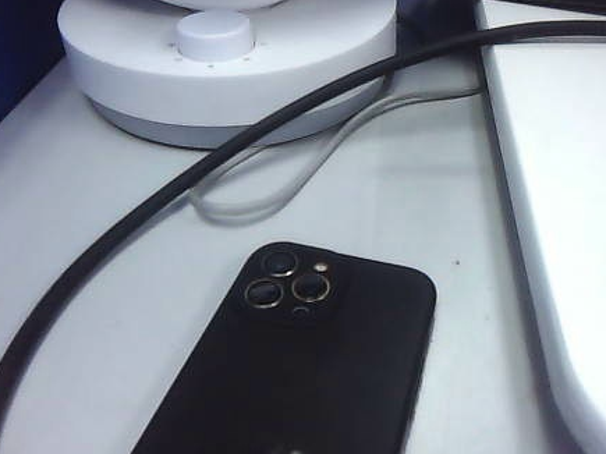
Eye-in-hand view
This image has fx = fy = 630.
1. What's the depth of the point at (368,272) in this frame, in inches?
Somewhere near 9.8in.
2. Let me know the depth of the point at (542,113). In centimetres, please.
Approximately 27.3cm.
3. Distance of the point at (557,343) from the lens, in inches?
I'd say 7.2in.
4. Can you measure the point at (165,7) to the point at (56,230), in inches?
~5.9in
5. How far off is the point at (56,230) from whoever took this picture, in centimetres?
The depth is 30.3cm.
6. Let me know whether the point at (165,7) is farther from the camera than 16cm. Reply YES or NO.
YES
